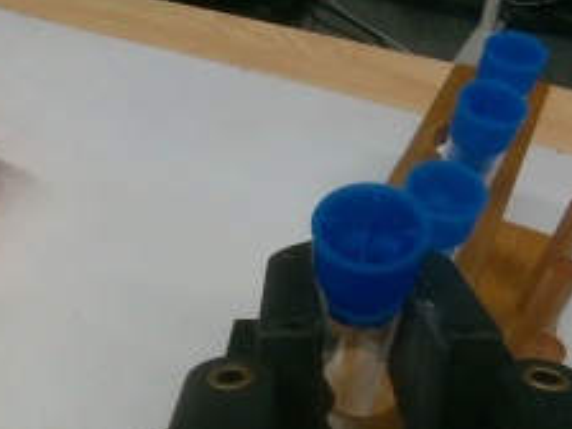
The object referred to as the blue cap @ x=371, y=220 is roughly 2 cm long.
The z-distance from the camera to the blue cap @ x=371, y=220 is 7 cm.
